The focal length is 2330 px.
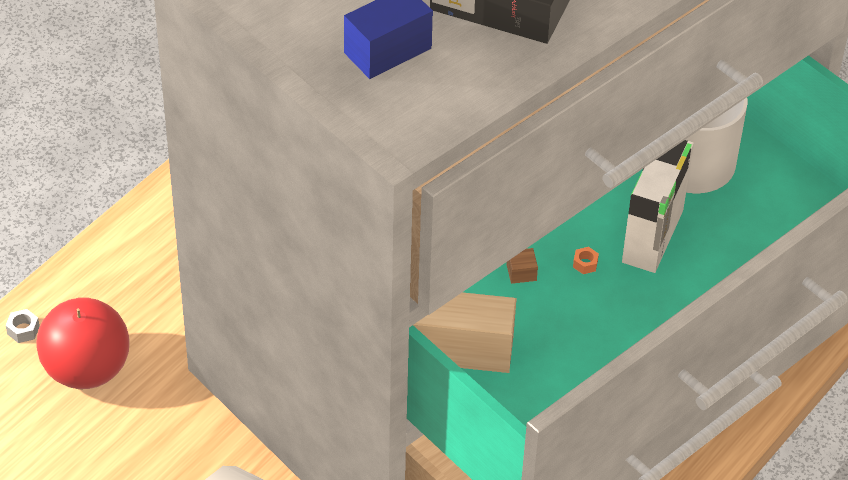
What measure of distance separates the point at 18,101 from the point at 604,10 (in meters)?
1.591

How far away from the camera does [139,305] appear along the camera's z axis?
211.6 centimetres

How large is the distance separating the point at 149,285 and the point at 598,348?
0.470m

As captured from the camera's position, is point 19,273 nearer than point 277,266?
No

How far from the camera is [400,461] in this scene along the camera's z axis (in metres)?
1.841

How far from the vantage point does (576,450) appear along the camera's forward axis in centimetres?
172.9

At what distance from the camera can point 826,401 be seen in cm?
283.8

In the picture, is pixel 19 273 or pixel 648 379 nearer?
pixel 648 379

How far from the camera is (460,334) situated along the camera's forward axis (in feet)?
5.991

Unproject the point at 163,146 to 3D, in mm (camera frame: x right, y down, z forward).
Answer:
(-346, -124, 3087)

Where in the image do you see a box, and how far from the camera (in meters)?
[657,207], 1.868 meters

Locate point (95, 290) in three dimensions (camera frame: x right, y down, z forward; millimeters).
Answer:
(-300, 46, 2126)

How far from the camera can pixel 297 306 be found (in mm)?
1810

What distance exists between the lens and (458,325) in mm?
1823

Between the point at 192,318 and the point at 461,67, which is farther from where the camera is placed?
the point at 192,318

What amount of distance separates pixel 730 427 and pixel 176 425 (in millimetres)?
485

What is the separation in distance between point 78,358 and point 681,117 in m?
0.573

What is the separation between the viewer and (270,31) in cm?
167.4
